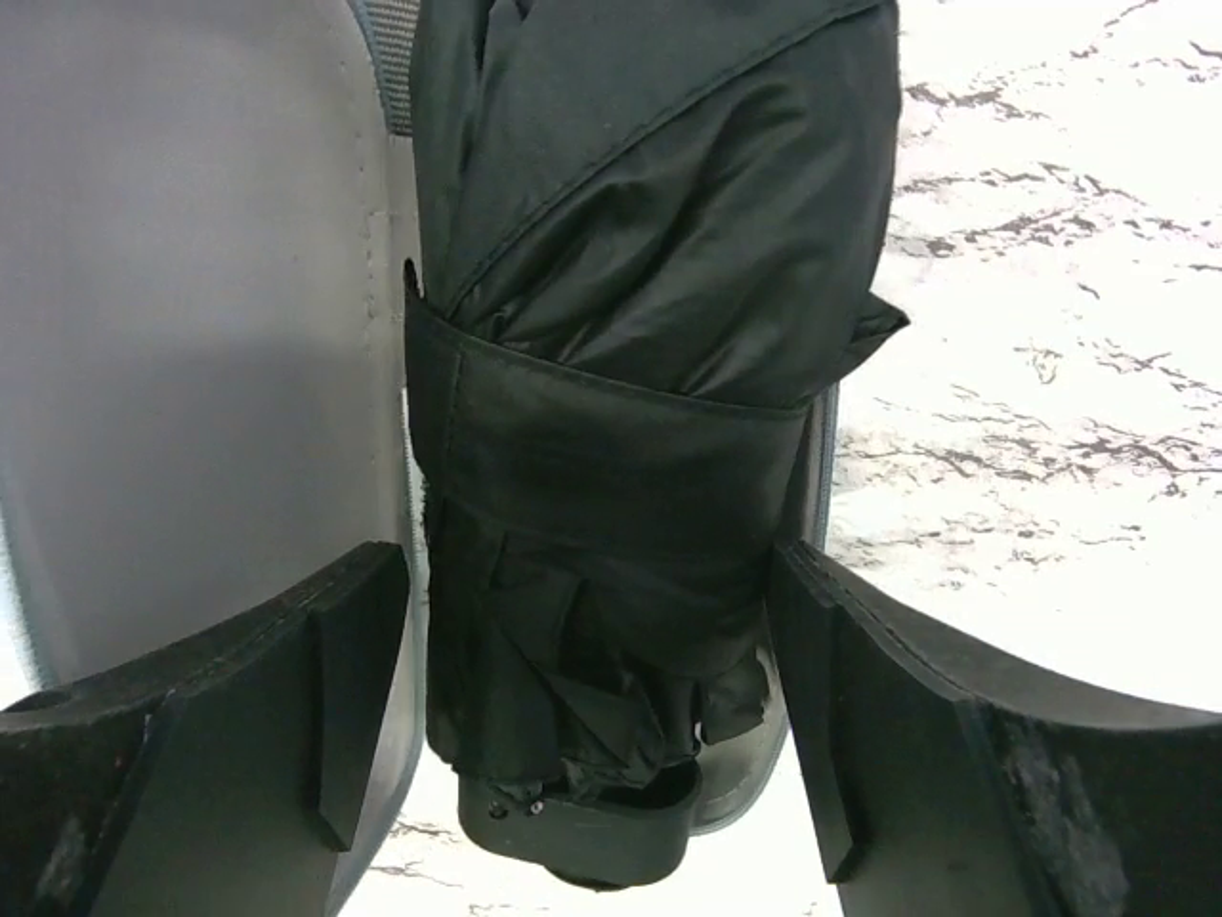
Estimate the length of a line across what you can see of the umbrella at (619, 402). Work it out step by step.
True span ≈ 6.3 cm
Edge pixels: (411, 402), (810, 402)
Span in the image = 810 - 411 = 399 px
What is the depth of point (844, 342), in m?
0.118
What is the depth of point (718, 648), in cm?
13.3
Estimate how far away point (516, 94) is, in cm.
10.4
